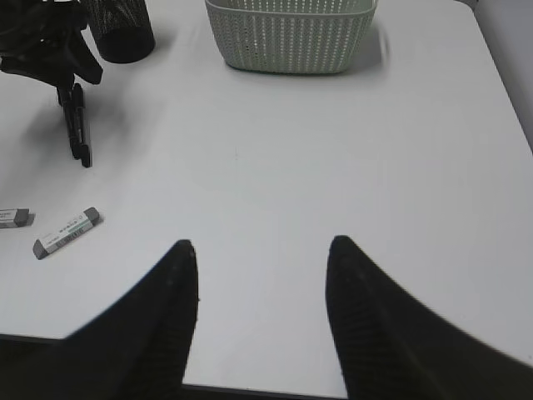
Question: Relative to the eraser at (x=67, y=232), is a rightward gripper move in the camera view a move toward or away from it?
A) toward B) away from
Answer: B) away from

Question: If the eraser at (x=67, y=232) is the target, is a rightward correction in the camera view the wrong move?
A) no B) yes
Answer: B) yes

